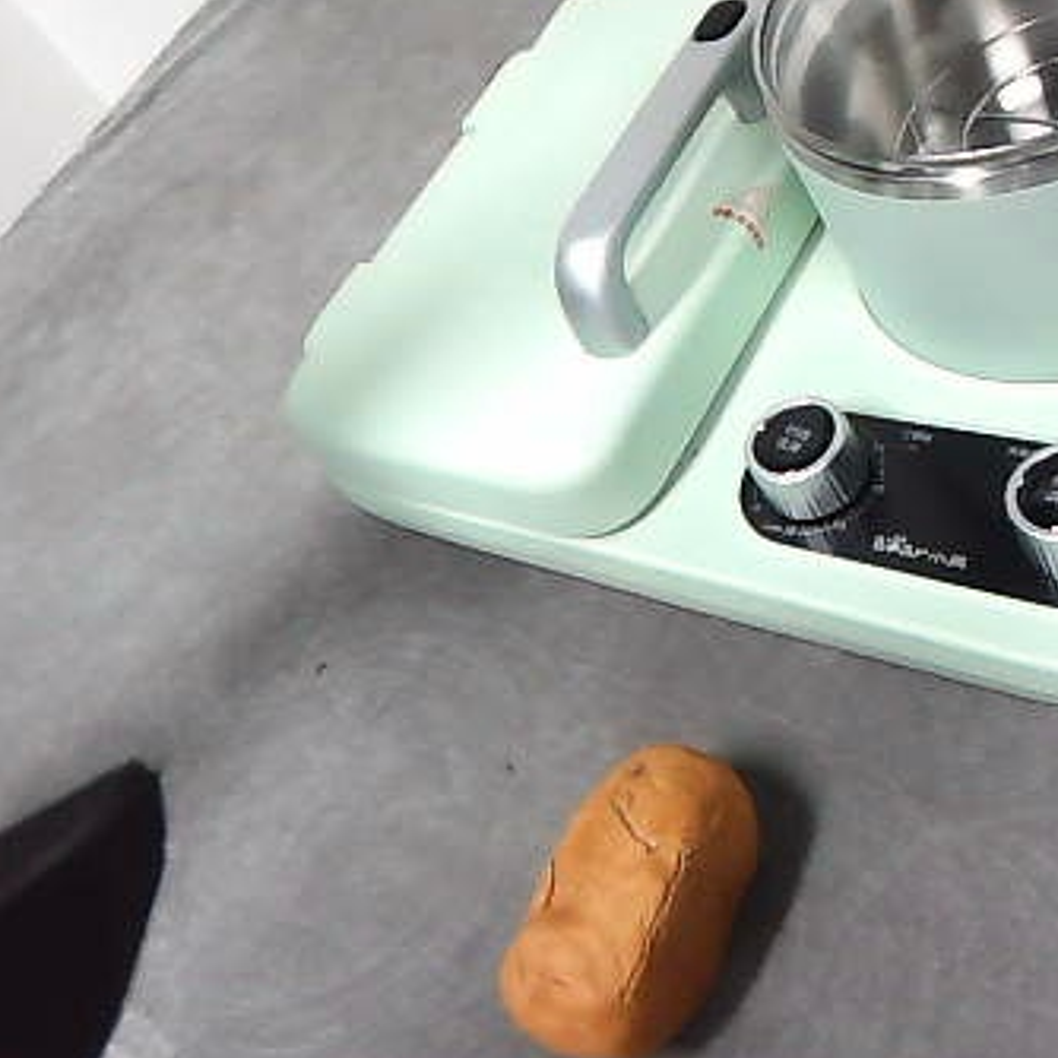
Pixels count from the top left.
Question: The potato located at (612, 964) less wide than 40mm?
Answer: no

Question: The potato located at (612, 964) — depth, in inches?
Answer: 15in, roughly.

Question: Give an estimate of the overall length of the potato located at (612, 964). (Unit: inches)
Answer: around 3in

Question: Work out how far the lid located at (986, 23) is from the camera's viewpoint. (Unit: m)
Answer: Approximately 0.40m.

